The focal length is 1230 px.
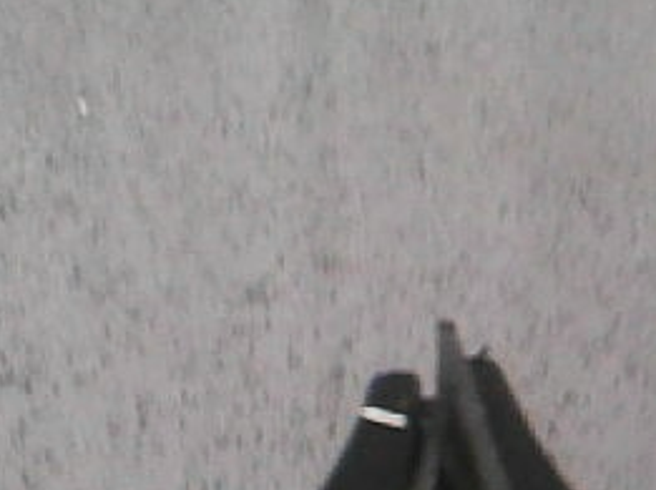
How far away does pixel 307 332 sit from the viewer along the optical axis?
1.047 ft

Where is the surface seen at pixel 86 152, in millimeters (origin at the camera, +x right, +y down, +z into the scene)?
(-73, -28, 380)

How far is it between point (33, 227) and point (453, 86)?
5.48 inches

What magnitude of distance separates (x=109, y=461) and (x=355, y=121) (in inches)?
5.55

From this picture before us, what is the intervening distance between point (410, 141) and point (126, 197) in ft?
0.283

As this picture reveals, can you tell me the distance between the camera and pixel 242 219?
0.353m

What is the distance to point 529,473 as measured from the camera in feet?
0.304

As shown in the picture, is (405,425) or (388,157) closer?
(405,425)

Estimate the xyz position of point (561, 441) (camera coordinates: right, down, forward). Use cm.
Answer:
(5.4, 4.5, 28.9)

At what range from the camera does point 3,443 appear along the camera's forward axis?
29.7 cm

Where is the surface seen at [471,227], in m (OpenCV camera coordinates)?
(0.040, -0.005, 0.347)

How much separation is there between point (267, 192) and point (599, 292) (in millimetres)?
101

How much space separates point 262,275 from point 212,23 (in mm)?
132

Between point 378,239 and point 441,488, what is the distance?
253 mm

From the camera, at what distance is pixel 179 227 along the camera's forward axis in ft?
1.155

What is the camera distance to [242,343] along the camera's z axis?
1.040 feet

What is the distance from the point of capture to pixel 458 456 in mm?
96

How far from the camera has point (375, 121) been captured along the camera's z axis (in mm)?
387

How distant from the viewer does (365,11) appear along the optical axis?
439 millimetres
